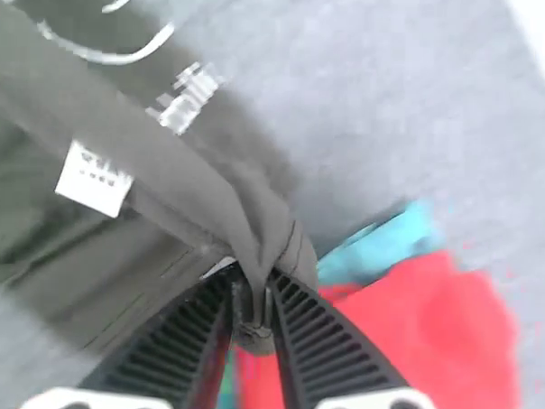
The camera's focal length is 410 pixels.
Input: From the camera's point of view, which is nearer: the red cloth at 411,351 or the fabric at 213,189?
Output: The fabric.
